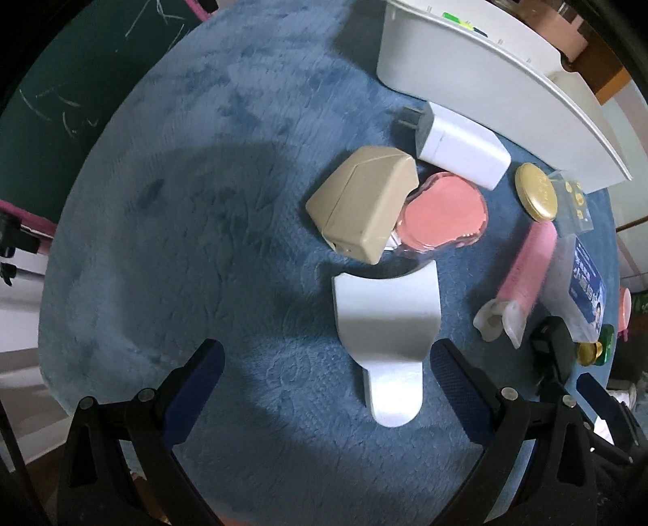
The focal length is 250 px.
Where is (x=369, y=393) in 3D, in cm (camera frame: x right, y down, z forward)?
(2.2, 6.1, 11.1)

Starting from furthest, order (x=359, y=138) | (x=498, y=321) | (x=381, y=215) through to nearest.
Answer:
1. (x=359, y=138)
2. (x=498, y=321)
3. (x=381, y=215)

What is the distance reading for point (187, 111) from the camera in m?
0.145

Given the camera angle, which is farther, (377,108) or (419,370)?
(377,108)

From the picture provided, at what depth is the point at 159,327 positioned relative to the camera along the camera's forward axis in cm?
12.1

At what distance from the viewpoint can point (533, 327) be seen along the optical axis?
0.135 meters

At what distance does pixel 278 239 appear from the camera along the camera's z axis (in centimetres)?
13.4

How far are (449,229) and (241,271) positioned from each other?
118 mm

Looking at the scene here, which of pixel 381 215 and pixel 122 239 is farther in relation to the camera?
pixel 122 239

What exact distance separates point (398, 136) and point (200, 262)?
0.152 meters

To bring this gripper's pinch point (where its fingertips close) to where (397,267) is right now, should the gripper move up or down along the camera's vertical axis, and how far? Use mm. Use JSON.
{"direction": "up", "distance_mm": 36}

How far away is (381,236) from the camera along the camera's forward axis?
112mm

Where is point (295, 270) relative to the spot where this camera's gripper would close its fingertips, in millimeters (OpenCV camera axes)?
(-15, -34, 1)

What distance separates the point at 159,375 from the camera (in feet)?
0.382

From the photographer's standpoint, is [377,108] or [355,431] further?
[377,108]

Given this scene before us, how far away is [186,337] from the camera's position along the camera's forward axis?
0.122m

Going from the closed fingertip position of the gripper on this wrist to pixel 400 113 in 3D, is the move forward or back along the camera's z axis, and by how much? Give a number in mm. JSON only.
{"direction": "forward", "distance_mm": 24}

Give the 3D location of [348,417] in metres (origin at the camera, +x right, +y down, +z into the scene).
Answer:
(0.013, 0.082, 0.121)

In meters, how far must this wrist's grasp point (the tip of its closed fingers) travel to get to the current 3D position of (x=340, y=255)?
0.044

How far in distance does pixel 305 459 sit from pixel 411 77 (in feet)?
0.878

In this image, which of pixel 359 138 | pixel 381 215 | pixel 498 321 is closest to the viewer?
pixel 381 215

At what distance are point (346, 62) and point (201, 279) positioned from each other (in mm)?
211

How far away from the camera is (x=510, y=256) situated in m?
0.142

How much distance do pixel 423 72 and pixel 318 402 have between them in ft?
0.751

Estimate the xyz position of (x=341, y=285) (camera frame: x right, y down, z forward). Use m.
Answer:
(0.008, 0.007, 0.115)

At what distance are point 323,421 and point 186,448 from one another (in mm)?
93

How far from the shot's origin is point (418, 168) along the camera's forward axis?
0.480 ft
